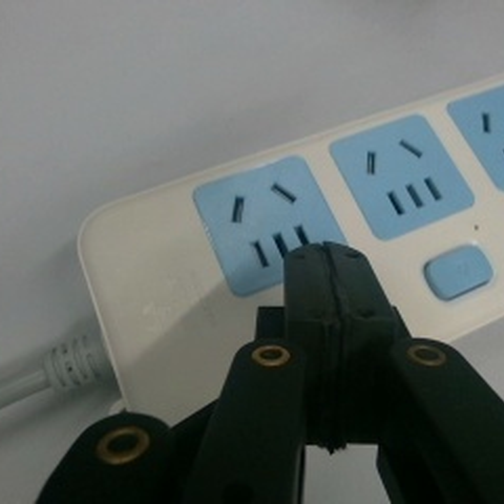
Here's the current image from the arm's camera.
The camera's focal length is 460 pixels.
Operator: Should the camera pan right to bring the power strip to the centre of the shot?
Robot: Yes
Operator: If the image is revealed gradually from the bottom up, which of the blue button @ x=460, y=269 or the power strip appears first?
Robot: The blue button
